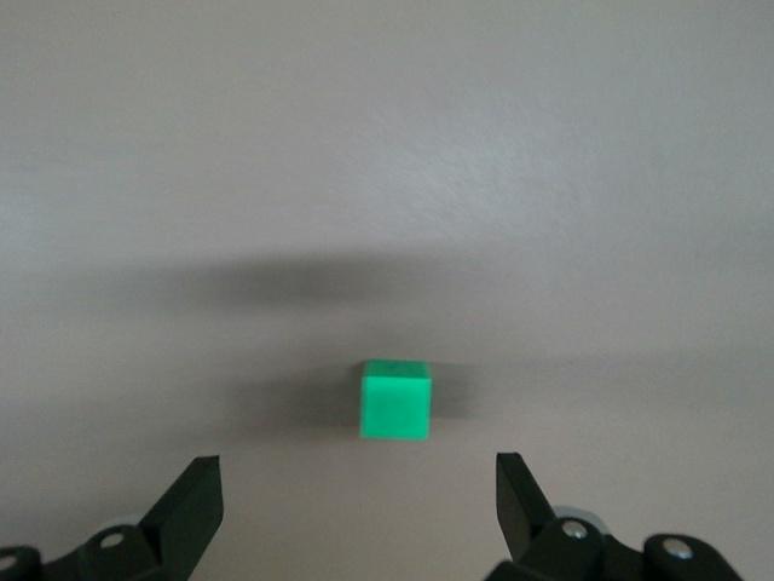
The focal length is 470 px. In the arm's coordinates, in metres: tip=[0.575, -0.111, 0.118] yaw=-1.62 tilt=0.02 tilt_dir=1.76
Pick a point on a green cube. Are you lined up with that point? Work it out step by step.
Green cube: at (396, 386)
Going straight down, the gripper lands at: (371, 385)
Error right in the image: about 0.013 m
Error up in the image: about 0.000 m
Image right, in the arm's axes = (cos(yaw), sin(yaw)) = (cos(-1.62), sin(-1.62)) = (-0.049, -0.999)
Image up, in the arm's axes = (-sin(yaw), cos(yaw)) = (0.999, -0.049)
Move = error right * image right + error up * image up = 0.013 * (-0.049, -0.999) + 0.000 * (0.999, -0.049) = (-0.001, -0.013) m
Goal = tip + move = (0.575, -0.111) + (-0.001, -0.013) = (0.574, -0.124) m
Length of the move = sqrt((-0.001)^2 + (-0.013)^2) = 0.013 m
Lined up (within 0.02 m)? 0.013 < 0.02, so yes
